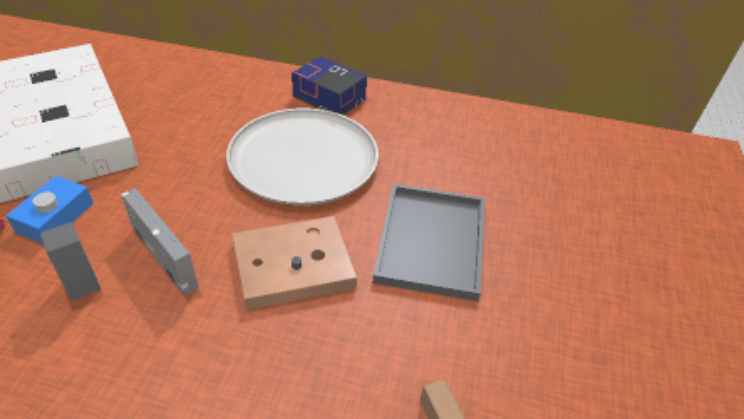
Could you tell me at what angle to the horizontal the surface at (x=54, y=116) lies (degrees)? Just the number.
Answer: 0
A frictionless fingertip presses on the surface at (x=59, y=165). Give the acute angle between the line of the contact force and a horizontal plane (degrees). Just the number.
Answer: 1
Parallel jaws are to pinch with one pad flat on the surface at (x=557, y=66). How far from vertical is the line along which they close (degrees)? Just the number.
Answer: 90
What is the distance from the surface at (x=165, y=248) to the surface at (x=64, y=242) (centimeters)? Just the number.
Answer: 7.7
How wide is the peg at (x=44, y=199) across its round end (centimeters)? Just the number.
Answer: 2.0
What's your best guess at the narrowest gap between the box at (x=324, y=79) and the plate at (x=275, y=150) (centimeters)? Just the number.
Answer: 0.8
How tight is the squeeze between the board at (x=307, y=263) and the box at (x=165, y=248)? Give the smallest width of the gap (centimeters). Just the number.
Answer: 3.7
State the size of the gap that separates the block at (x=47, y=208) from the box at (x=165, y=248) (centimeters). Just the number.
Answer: 6.0
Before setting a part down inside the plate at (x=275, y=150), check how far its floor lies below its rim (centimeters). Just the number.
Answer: 1.0
